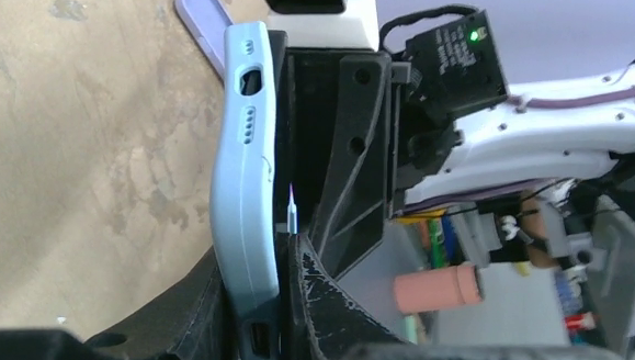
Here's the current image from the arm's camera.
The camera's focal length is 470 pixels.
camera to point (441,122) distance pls Approximately 32.6 centimeters.
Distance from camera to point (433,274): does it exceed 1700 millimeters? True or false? False.
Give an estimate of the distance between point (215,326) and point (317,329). Approximately 1.7 centimeters.
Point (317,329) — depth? Approximately 7.6 centimeters.
